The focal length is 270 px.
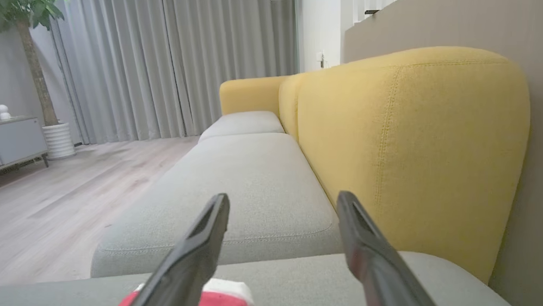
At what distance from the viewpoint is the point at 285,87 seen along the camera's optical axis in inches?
81.10

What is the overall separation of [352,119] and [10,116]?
332.8cm

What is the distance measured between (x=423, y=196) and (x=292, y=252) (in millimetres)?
272

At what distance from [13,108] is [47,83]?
59.2 centimetres

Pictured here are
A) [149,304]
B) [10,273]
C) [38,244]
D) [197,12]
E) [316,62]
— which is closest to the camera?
[149,304]

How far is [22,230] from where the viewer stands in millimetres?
1361

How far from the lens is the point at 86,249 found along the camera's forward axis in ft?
3.729

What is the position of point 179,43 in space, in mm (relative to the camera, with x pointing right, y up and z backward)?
(-1107, 1305, -3381)

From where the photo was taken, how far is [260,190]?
701mm

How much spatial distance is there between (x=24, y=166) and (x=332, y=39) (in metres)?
3.161

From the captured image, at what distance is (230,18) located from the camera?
132.14 inches

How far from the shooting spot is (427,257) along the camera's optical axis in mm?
410

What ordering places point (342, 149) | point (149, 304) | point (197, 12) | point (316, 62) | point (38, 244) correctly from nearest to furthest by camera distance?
point (149, 304)
point (342, 149)
point (38, 244)
point (316, 62)
point (197, 12)

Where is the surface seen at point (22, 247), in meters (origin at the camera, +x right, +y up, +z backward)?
(-1.157, -0.434, -1.194)

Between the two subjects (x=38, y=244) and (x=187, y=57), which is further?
(x=187, y=57)

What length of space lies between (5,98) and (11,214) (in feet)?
5.414

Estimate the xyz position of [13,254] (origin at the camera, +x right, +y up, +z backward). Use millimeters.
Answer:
(-1149, -448, -1138)

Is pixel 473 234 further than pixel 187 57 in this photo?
No

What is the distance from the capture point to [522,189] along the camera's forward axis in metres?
0.494

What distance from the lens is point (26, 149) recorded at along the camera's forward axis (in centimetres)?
236.1

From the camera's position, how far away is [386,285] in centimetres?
6.6

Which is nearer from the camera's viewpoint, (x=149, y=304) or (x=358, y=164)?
(x=149, y=304)

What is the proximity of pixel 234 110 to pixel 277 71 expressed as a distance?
1033 millimetres
